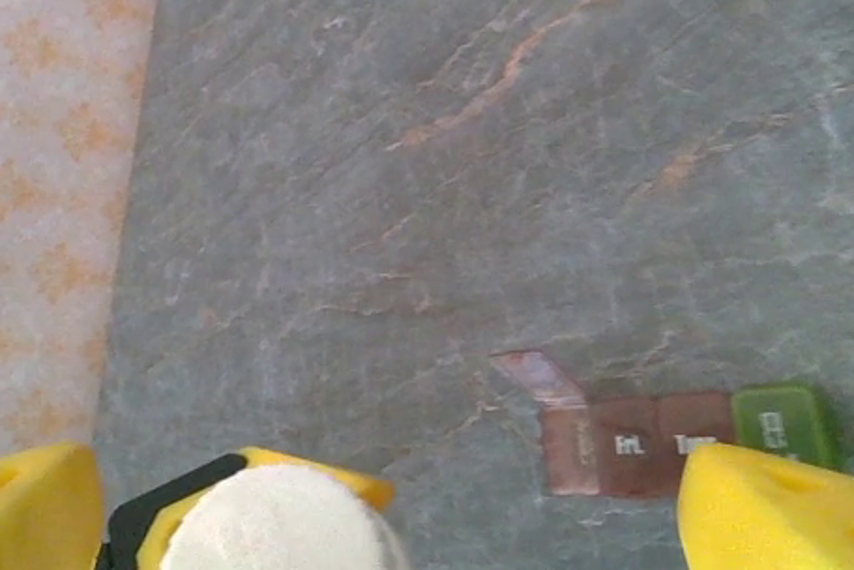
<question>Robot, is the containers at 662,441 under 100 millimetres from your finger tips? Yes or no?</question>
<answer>no</answer>
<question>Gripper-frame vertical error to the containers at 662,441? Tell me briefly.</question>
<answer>Move the gripper 134 millimetres down.</answer>
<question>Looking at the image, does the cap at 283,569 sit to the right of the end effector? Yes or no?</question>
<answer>no</answer>
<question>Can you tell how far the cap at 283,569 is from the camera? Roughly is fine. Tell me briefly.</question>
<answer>125 millimetres from the camera.</answer>
